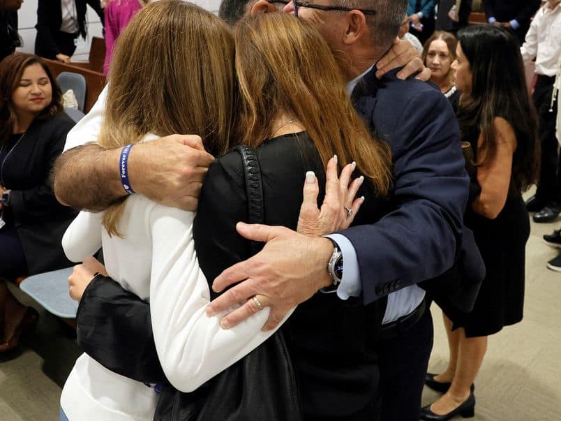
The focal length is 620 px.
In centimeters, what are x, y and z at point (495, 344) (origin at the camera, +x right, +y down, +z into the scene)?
(103, 64, 305)

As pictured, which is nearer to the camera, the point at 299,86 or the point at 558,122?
the point at 299,86

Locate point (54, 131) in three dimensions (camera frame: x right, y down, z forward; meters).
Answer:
(-1.05, -0.37, 2.85)

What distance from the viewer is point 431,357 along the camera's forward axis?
2926 mm

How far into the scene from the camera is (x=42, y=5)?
17.6ft

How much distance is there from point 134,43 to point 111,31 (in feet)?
13.9

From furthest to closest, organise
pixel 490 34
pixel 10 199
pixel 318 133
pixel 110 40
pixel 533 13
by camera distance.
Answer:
pixel 533 13, pixel 110 40, pixel 10 199, pixel 490 34, pixel 318 133

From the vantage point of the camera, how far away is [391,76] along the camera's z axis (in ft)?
4.45

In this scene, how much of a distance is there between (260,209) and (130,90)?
337mm

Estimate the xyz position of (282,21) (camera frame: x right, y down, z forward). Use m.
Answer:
(0.00, -0.33, 1.08)

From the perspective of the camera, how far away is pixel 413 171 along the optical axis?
119 cm

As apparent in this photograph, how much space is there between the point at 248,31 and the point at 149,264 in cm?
45

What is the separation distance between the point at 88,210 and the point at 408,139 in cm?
62

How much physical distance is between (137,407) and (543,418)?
1993mm

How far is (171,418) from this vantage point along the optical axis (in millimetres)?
1035

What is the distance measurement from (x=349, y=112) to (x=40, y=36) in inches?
200

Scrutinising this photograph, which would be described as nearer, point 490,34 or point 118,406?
point 118,406

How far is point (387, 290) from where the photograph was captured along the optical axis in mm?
1076

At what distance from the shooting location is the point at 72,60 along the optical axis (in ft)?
21.4

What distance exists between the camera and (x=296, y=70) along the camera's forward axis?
1057 mm

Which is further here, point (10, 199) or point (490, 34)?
point (10, 199)

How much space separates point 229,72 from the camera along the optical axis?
108 cm

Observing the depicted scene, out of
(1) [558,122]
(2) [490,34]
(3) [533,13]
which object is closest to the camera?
(2) [490,34]
